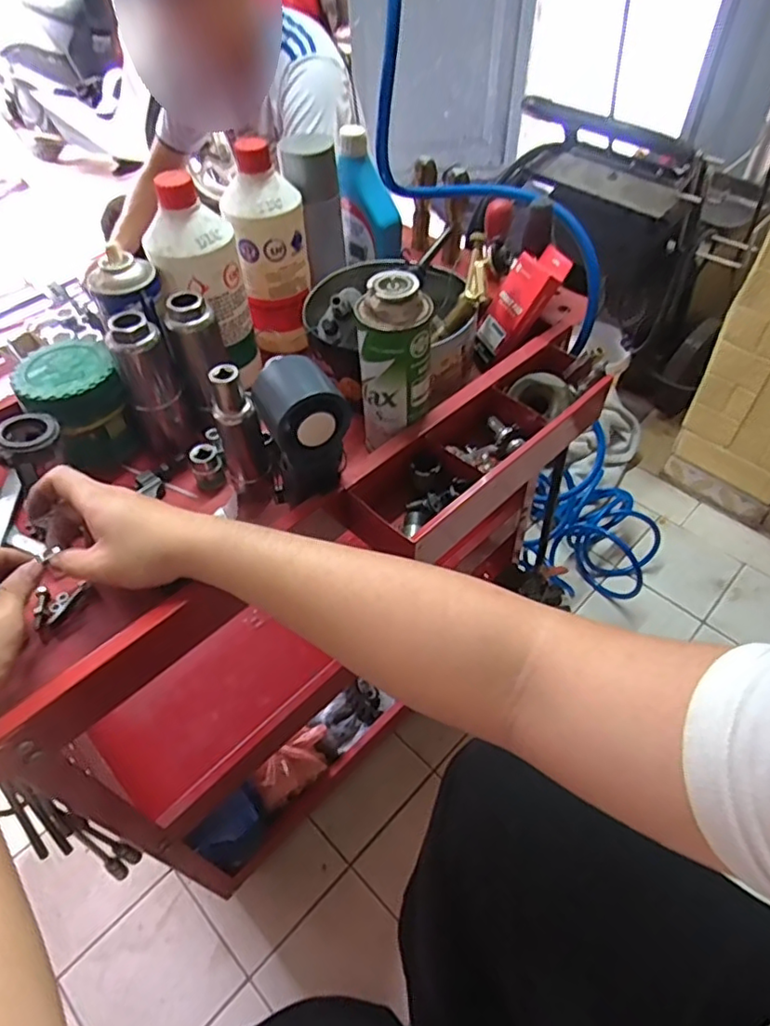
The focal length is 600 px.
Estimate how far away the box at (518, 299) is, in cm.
68.4
